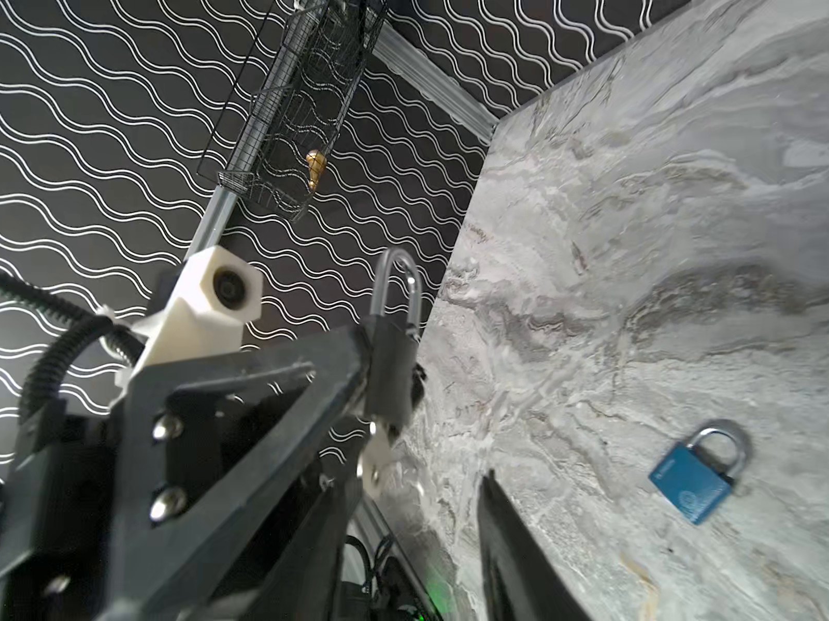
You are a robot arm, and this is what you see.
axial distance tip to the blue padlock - 9.6cm
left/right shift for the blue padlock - 19.3cm right
